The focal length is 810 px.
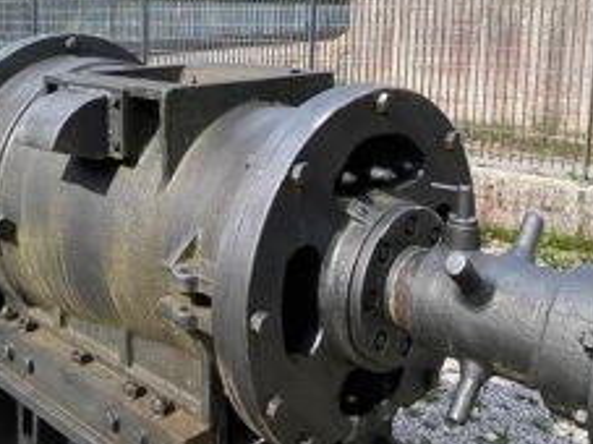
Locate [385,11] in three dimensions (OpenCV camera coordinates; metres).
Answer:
(0.97, -2.40, 9.44)

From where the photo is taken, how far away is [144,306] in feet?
6.96

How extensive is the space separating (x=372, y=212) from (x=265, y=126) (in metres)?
0.33

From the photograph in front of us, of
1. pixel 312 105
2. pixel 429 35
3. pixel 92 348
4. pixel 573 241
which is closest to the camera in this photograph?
pixel 312 105

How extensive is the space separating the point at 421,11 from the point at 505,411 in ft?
18.6

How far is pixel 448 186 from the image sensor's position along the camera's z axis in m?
2.23

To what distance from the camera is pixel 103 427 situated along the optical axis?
2.24m

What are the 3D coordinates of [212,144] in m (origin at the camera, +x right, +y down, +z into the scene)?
(-0.21, -0.19, 2.03)

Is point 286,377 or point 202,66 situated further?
point 202,66

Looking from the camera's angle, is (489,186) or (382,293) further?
(489,186)

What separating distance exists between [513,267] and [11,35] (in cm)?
1374

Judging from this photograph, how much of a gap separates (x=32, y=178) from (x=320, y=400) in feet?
3.39

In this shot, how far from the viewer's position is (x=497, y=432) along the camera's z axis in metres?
4.52

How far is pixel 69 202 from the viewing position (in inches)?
87.5

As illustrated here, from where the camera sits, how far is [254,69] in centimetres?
243

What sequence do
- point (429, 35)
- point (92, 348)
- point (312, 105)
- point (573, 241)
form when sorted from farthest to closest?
point (429, 35), point (573, 241), point (92, 348), point (312, 105)

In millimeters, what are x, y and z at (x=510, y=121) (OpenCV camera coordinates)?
(2281, -1148, 9649)

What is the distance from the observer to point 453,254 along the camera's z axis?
5.79 ft

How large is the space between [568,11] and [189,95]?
8.15 metres

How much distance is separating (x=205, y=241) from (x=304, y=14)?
778cm

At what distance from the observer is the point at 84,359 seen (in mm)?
2429

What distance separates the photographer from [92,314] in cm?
234

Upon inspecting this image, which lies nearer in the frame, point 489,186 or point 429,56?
point 489,186
